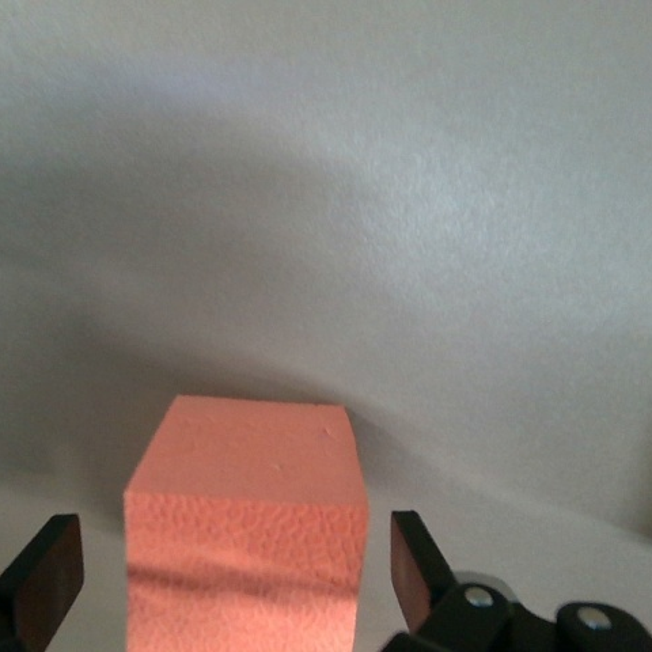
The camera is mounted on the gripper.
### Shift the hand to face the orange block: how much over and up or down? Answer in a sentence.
The in-plane displacement between the gripper axis and the orange block amounts to 0.4 cm to the right and 2.3 cm up.

